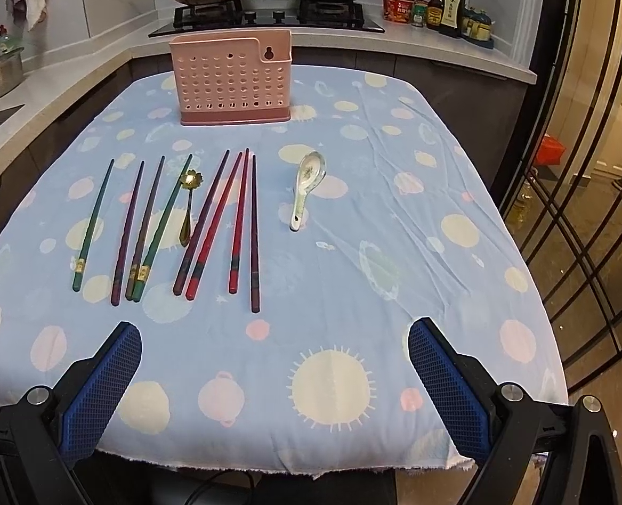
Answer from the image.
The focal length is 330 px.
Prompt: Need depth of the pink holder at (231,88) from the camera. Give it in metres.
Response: 0.458

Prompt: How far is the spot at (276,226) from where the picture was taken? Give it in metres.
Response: 0.353

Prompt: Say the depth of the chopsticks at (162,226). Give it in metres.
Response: 0.338

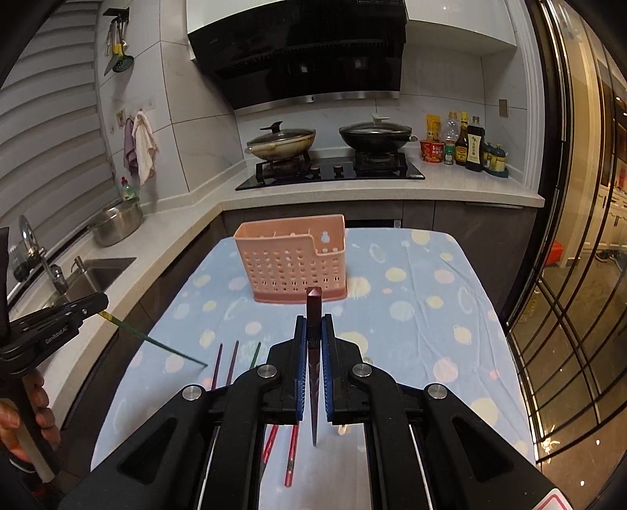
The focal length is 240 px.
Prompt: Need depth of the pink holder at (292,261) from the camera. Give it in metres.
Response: 0.407

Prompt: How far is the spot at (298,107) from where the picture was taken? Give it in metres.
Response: 1.127

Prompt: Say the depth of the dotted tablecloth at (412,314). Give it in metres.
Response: 0.403

